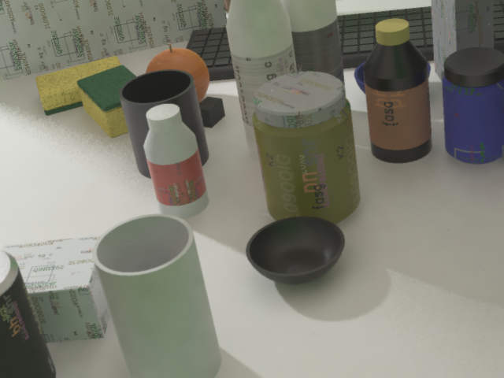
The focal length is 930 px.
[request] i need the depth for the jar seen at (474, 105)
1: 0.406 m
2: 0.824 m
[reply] 2
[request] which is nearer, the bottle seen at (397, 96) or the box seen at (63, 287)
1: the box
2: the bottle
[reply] 1
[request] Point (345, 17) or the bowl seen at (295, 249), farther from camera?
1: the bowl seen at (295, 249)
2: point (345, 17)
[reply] 2
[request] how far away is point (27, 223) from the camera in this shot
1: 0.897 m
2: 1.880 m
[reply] 1
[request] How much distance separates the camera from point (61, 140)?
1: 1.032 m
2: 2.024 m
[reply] 1
